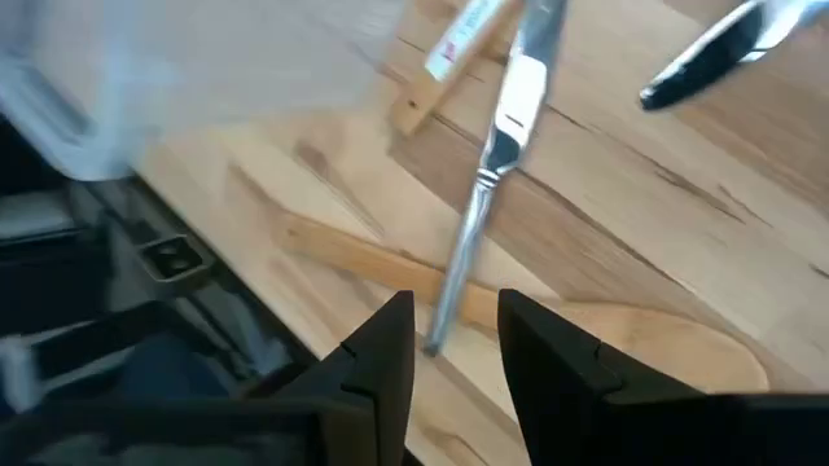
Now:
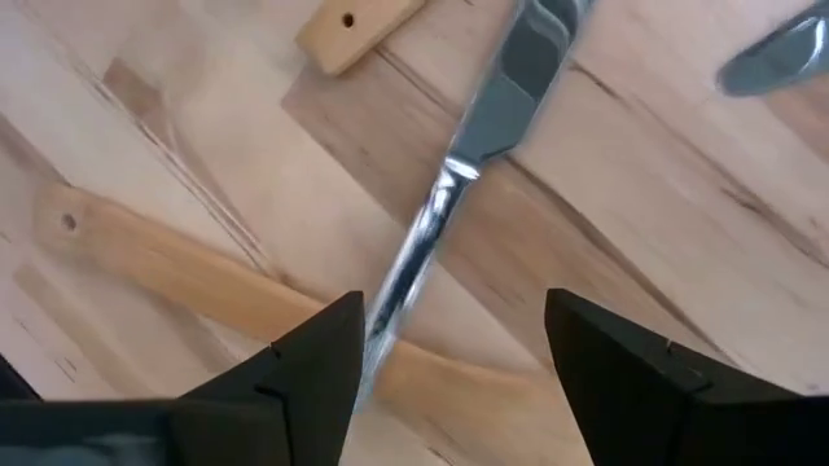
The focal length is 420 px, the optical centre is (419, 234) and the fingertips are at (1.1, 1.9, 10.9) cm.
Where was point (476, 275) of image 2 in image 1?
[510, 243]
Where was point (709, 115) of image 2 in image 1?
[639, 128]
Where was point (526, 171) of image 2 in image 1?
[531, 177]
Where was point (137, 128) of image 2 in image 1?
[316, 177]
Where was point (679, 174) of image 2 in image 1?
[627, 167]
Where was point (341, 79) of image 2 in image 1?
[416, 136]
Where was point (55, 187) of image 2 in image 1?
[280, 213]
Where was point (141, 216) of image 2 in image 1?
[324, 225]
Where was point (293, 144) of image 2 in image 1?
[396, 175]
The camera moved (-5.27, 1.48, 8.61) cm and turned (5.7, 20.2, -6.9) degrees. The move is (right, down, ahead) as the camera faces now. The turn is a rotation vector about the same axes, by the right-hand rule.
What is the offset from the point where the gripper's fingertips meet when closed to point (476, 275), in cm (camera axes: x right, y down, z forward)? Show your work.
Same point in image 1: (510, 243)
Lens distortion: small
Corrected for the turn = (510, 243) rotated by (-5.7, -20.2, 6.9) degrees = (356, 287)
Parallax in x = 356 − 476 = -120 px
Pixels from centre = 356 − 419 = -63 px
Depth = (focal length × move right − pixels from centre × move ahead) / parallax = (420 × (-5.27) − (-63) × 8.61) / (-120) = (-2213.4 − (-542.43)) / (-120) = -1670.97 / (-120) = 13.9 cm
Right of the camera = (x − centre x) × depth / focal length = (476 − 419) × 13.9 / 420 = 1.9 cm
Down from the camera = (y − centre y) × depth / focal length = (275 − 234) × 13.9 / 420 = 1.4 cm
From the fingertips = (right, down, depth) − fingertips = (1.9, 1.4, 13.9) − (1.1, 1.9, 10.9) = (0.8, -0.5, 3.0) cm
Between the fingers? no
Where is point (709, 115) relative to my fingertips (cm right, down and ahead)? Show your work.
Same point in image 1: (639, 128)
Lens distortion: small
Corrected for the turn = (639, 128) rotated by (-5.7, -20.2, 6.9) degrees = (479, 196)
Parallax in x = 479 − 709 = -230 px
Pixels from centre = 479 − 419 = 60 px
Depth = (focal length × move right − pixels from centre × move ahead) / parallax = (420 × (-5.27) − 60 × 8.61) / (-230) = (-2213.4 − 516.6) / (-230) = -2730 / (-230) = 11.9 cm
Right of the camera = (x − centre x) × depth / focal length = (709 − 419) × 11.9 / 420 = 8.2 cm
Down from the camera = (y − centre y) × depth / focal length = (115 − 234) × 11.9 / 420 = -3.4 cm
From the fingertips = (right, down, depth) − fingertips = (8.2, -3.4, 11.9) − (1.1, 1.9, 10.9) = (7.1, -5.3, 1.0) cm
Between the fingers? no
